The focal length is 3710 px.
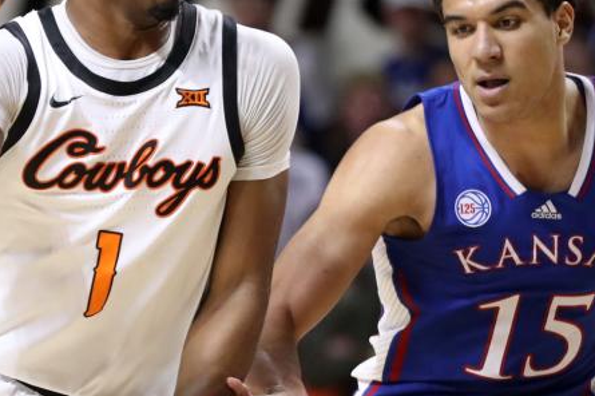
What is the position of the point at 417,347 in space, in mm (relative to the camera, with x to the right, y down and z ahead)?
(332, 411, 10242)

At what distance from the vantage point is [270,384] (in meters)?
9.10

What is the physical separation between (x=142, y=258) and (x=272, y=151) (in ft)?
1.62

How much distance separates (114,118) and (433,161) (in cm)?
141

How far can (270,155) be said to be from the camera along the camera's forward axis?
909 centimetres

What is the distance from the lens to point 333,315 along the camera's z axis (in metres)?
17.2

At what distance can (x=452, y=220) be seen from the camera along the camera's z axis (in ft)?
32.4

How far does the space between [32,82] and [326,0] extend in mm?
14423

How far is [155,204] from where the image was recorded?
347 inches

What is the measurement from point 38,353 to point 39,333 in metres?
0.05

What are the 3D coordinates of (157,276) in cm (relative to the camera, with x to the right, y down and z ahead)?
(-34, 19, 887)

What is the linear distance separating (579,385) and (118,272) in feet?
6.40

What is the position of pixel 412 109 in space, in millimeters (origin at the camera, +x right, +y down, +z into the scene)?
(320, -247, 10321)

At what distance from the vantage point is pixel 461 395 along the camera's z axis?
33.3ft

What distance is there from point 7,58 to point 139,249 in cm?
56

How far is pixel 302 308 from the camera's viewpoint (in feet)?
31.1

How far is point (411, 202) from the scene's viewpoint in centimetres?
985

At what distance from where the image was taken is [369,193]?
9742mm
